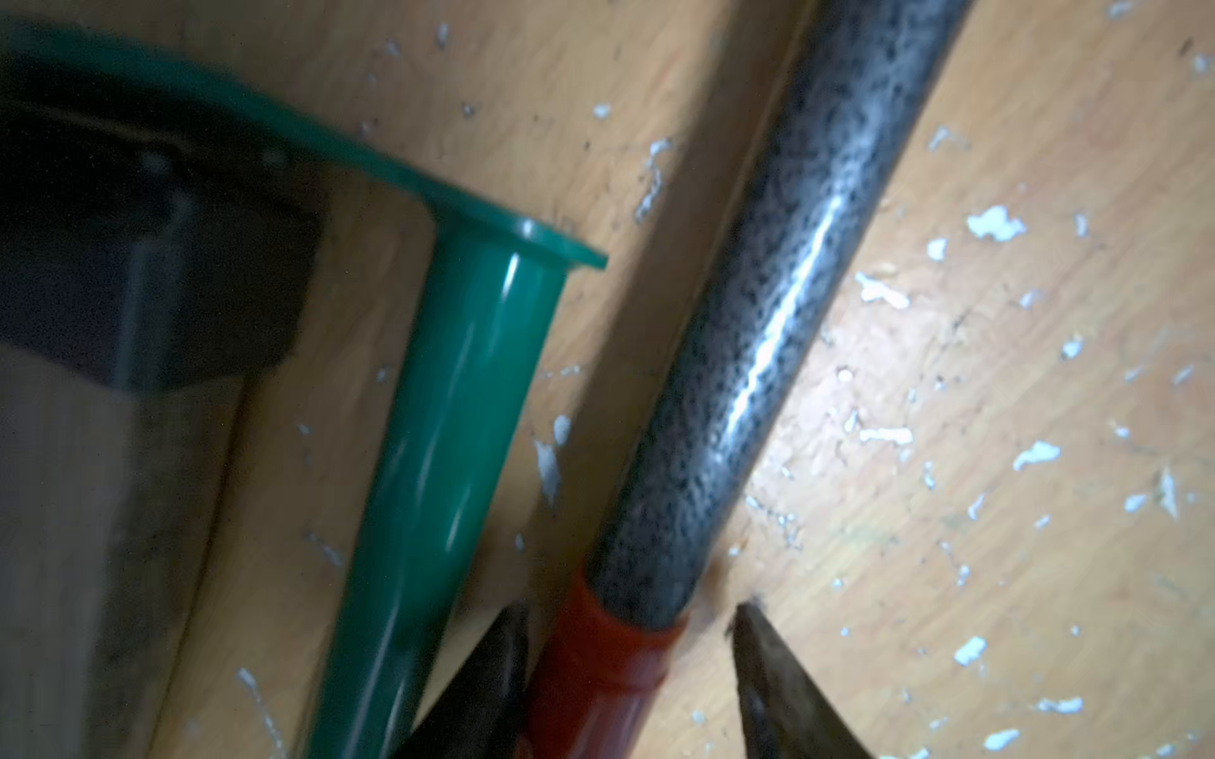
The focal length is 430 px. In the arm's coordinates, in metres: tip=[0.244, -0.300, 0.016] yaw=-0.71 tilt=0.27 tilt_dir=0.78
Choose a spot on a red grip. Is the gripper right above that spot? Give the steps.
Red grip: at (601, 673)
Spot straight below the gripper: (617, 622)
Offset right in the image ≈ -0.003 m
Offset up in the image ≈ 0.005 m, ignoring height (the point only appears below the landing spot because of the viewpoint)
Image right, in the arm's axes = (cos(yaw), sin(yaw)) = (cos(-0.71), sin(-0.71)) = (0.758, -0.652)
Image up, in the arm's axes = (-sin(yaw), cos(yaw)) = (0.652, 0.758)
Move = offset right * image right + offset up * image up = -0.003 * (0.758, -0.652) + 0.005 * (0.652, 0.758) = (0.001, 0.006) m
Target = tip + move = (0.244, -0.300) + (0.001, 0.006) = (0.245, -0.294) m
Length of the move = sqrt(0.001^2 + 0.006^2) = 0.006 m
Lined up (within 0.02 m)? 0.006 < 0.02, so yes
